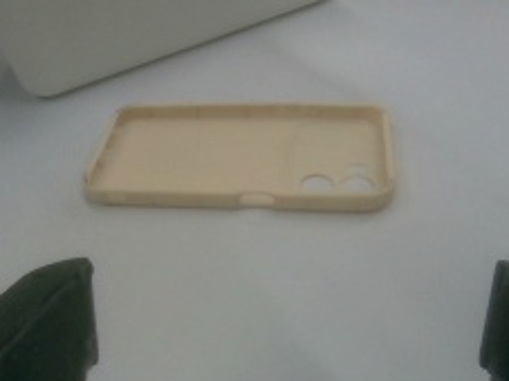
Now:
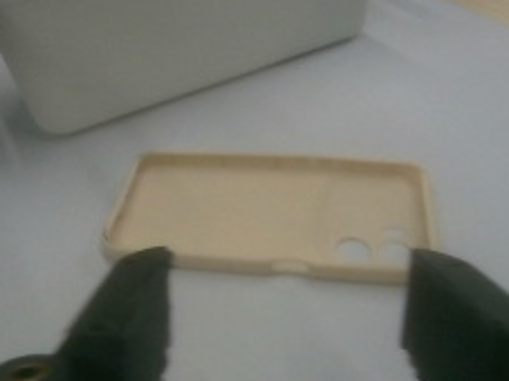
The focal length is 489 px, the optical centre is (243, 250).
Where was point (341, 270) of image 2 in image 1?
[304, 200]
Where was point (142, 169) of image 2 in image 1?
[122, 122]
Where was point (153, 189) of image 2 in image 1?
[131, 140]
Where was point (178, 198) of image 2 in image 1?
[154, 147]
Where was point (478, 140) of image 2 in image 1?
[441, 85]
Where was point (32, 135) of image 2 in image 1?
[18, 98]
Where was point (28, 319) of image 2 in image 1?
[14, 255]
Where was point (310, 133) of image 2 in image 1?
[281, 85]
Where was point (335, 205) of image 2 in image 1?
[302, 146]
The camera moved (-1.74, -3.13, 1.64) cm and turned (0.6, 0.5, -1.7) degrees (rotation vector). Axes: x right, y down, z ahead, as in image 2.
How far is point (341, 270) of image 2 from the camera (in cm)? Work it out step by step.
In image 1: (304, 200)
Lens distortion: small
Without the rotation = (304, 200) rotated by (-0.6, -0.5, 1.7) degrees = (301, 207)
Shift in y = 207 - 270 = -63 px
Pixels from centre = 207 - 250 = -43 px
Depth = (focal length · move down - pixels from centre · move ahead) / shift = (489 · (-3.13) - (-43) · 1.64) / (-63) = (-1530.57 - (-70.52)) / (-63) = -1460.05 / (-63) = 23.2 cm
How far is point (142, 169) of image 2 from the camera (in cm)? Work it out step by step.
In image 1: (122, 122)
Lens distortion: small
Without the rotation = (122, 122) rotated by (-0.6, -0.5, 1.7) degrees = (122, 124)
Shift in y = 124 - 169 = -45 px
Pixels from centre = 124 - 250 = -126 px
Depth = (focal length · move down - pixels from centre · move ahead) / shift = (489 · (-3.13) - (-126) · 1.64) / (-45) = (-1530.57 - (-206.64)) / (-45) = -1323.93 / (-45) = 29.4 cm
